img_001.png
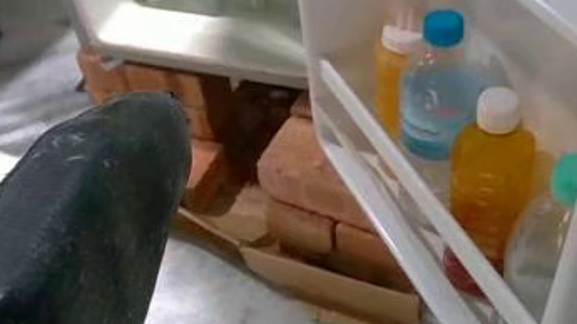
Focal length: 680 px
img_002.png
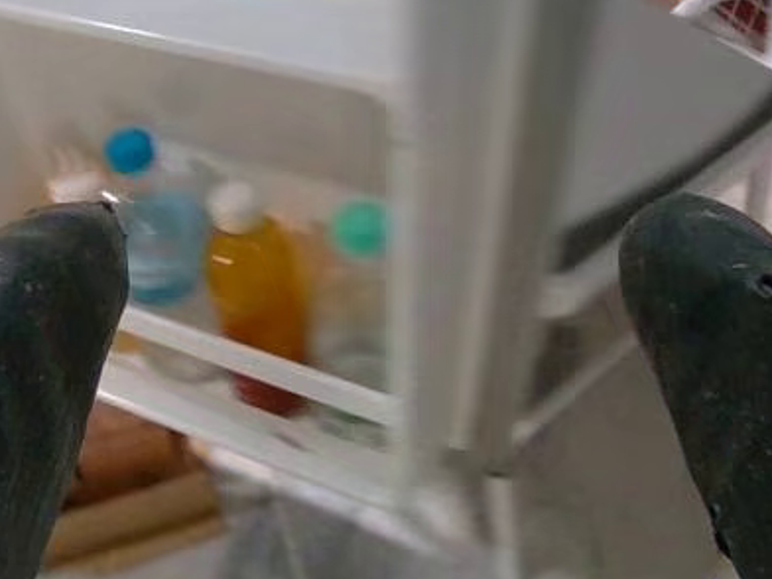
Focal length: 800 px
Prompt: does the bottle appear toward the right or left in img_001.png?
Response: Right

